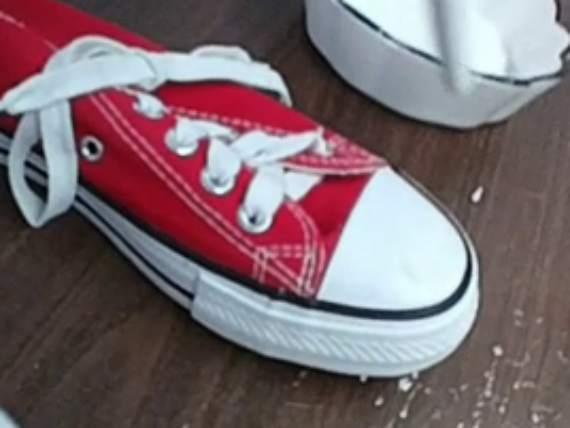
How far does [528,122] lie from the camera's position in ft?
1.165

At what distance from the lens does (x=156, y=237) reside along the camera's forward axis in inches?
8.54

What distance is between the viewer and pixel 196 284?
218 mm

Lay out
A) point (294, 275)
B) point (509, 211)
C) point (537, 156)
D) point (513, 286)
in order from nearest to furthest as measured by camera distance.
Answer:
1. point (294, 275)
2. point (513, 286)
3. point (509, 211)
4. point (537, 156)

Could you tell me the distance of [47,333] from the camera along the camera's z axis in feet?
0.716

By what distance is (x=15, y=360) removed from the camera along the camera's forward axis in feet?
0.688

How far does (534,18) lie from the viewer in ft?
1.173

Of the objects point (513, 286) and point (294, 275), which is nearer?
point (294, 275)

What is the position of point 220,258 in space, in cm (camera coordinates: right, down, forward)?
(-1.9, 1.3, 21.1)

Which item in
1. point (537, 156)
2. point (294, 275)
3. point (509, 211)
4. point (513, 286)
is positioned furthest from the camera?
point (537, 156)

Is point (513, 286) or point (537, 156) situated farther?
point (537, 156)

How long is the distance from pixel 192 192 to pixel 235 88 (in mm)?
66

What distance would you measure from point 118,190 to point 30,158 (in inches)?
1.26

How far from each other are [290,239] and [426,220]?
0.049 m

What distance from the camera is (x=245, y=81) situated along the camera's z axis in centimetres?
26.2

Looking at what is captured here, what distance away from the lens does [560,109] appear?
14.59 inches

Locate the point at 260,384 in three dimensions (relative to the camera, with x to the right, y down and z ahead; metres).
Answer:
(-0.008, 0.055, 0.227)

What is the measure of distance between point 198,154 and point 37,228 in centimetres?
7.1

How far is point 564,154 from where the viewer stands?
1.142 feet

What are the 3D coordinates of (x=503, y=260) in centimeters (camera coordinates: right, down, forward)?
(9.1, 1.8, 29.1)

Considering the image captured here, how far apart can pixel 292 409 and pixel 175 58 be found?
0.122 m

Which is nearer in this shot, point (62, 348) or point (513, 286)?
point (62, 348)

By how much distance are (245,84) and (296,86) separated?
0.201 feet
